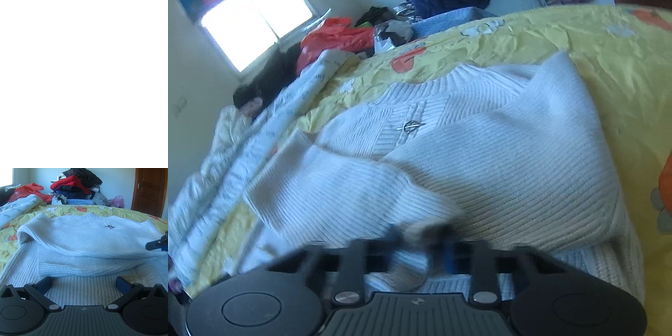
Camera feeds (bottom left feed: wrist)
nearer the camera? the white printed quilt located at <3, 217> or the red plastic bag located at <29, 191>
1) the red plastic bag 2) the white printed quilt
2
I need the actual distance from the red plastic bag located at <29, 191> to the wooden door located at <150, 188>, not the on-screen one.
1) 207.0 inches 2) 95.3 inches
2
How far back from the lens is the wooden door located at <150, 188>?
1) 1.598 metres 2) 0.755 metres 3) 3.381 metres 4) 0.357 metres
1
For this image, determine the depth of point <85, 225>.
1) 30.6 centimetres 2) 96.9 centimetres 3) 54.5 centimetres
1
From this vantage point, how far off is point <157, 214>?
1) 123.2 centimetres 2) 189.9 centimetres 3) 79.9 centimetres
2
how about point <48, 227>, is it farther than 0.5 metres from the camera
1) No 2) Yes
1
